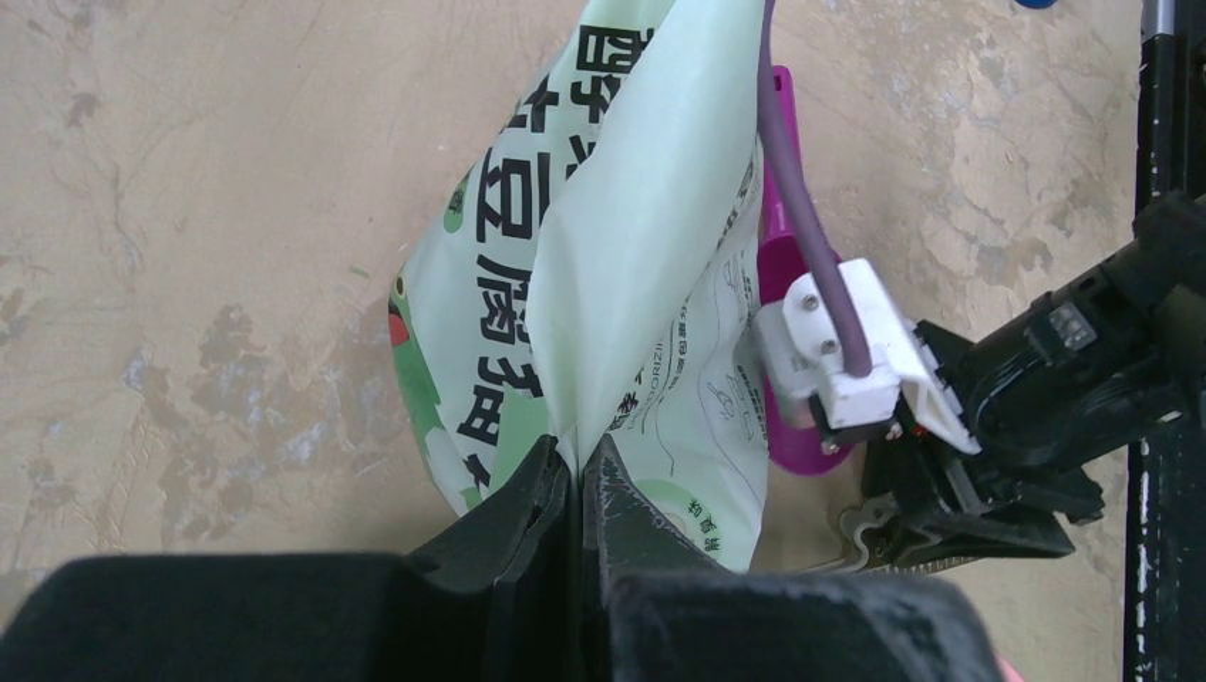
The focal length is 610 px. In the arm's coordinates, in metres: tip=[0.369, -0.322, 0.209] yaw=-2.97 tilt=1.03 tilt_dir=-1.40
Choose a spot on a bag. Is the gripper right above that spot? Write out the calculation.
Bag: pixel (575, 291)
Spot straight below the gripper: (592, 460)
Gap right in the image: about -0.001 m
Gap up in the image: about 0.032 m
Image right, in the arm's axes = (cos(yaw), sin(yaw)) = (cos(-2.97), sin(-2.97)) = (-0.985, -0.171)
Image up, in the arm's axes = (-sin(yaw), cos(yaw)) = (0.171, -0.985)
Move = gap right * image right + gap up * image up = -0.001 * (-0.985, -0.171) + 0.032 * (0.171, -0.985) = (0.006, -0.031) m
Target = tip + move = (0.369, -0.322) + (0.006, -0.031) = (0.375, -0.353) m
Length of the move = sqrt(0.006^2 + (-0.031)^2) = 0.032 m
Lined up (within 0.02 m)? 0.032 >= 0.02, so no
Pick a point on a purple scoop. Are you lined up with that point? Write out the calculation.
Purple scoop: pixel (797, 453)
Spot straight below the gripper: (592, 460)
Gap right in the image: about 0.107 m
Gap up in the image: about 0.004 m
Image right, in the arm's axes = (cos(yaw), sin(yaw)) = (cos(-2.97), sin(-2.97)) = (-0.985, -0.171)
Image up, in the arm's axes = (-sin(yaw), cos(yaw)) = (0.171, -0.985)
Move = gap right * image right + gap up * image up = 0.107 * (-0.985, -0.171) + 0.004 * (0.171, -0.985) = (-0.105, -0.022) m
Target = tip + move = (0.369, -0.322) + (-0.105, -0.022) = (0.264, -0.344) m
Length of the move = sqrt((-0.105)^2 + (-0.022)^2) = 0.107 m
Lined up (within 0.02 m)? 0.107 >= 0.02, so no
